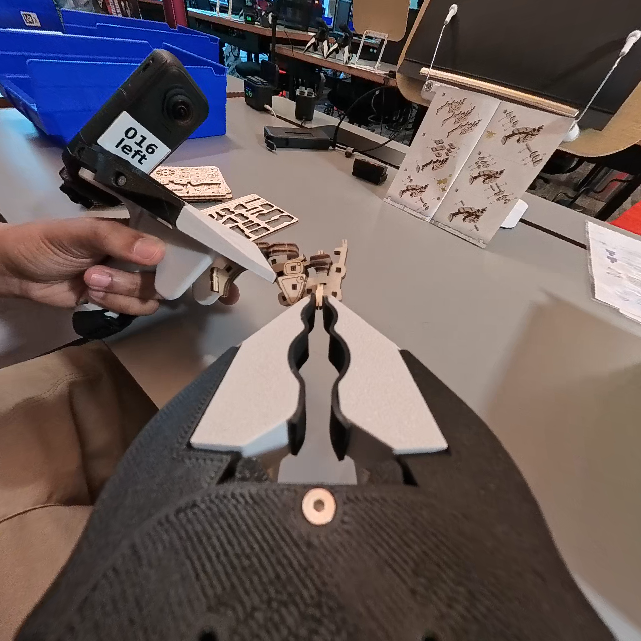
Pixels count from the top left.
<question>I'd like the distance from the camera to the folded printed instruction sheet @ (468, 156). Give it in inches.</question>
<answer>14.9</answer>
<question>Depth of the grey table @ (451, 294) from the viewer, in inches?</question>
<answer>12.1</answer>
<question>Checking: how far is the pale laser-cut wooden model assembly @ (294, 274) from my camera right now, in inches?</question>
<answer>6.4</answer>
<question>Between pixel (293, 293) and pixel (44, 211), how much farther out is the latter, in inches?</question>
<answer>5.5</answer>
